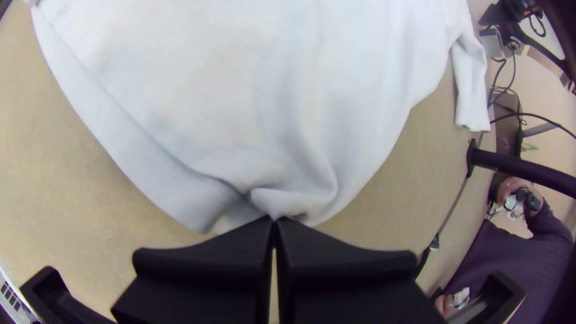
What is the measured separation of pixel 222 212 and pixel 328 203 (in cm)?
6.9

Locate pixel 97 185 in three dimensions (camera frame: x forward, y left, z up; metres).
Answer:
(0.094, 0.110, -0.012)

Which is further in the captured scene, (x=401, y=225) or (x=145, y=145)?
(x=401, y=225)

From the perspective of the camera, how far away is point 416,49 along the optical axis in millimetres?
146

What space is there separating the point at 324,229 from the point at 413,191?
110mm

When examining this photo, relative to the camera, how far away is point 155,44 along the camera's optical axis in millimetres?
91

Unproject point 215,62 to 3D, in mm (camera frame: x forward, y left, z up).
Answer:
(104, 33, 59)

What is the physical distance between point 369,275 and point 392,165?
150 millimetres

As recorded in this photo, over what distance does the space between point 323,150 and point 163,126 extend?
0.321ft

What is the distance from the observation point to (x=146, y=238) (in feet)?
0.359

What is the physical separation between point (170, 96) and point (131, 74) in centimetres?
3.1

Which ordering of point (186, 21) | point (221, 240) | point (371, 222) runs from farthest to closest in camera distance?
point (371, 222), point (186, 21), point (221, 240)

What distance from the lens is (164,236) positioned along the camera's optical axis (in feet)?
0.372

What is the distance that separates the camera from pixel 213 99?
0.355ft

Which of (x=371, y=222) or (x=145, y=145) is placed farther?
(x=371, y=222)

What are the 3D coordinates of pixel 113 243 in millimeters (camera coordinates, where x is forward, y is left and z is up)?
(103, 109, -53)

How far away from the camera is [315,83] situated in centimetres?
12.5

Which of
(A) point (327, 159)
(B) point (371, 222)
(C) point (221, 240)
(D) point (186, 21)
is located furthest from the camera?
(B) point (371, 222)

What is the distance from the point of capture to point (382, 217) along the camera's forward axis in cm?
16.7

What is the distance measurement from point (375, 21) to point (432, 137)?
133 mm

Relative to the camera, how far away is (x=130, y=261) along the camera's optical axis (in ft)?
0.354

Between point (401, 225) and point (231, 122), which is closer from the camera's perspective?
point (231, 122)

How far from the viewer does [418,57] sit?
0.485ft
